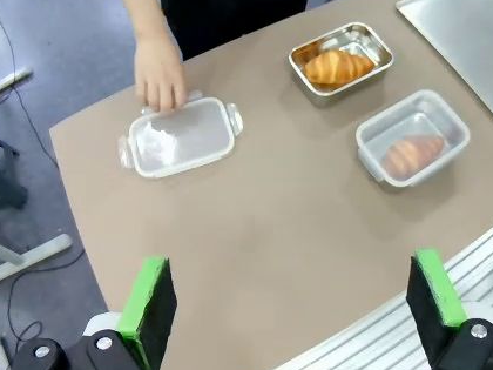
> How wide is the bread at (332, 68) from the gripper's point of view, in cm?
6.6
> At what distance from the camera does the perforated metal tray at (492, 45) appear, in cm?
89.5
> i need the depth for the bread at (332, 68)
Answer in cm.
79.2
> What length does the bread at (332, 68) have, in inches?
5.2
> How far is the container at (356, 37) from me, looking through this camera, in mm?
859
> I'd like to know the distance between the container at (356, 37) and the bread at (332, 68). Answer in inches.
4.7
